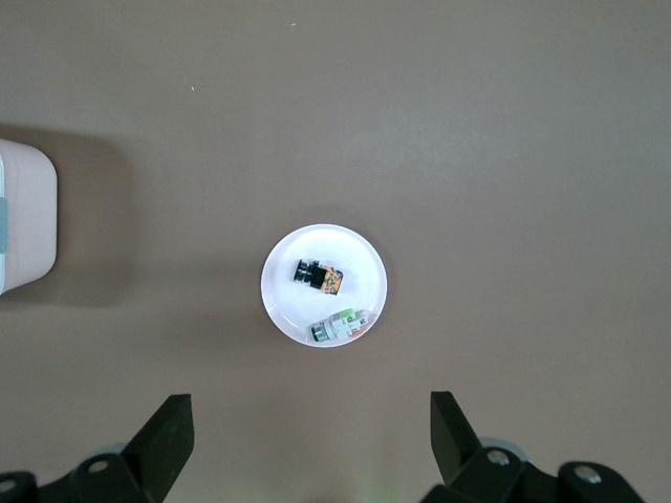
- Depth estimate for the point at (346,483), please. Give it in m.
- around 0.661 meters
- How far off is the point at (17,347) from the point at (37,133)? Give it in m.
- around 0.331 meters
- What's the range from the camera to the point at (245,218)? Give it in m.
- around 0.600 meters
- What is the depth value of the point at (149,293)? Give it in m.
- around 0.617 meters
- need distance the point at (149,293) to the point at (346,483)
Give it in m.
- around 0.439 meters
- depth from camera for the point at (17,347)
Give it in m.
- around 0.630 meters
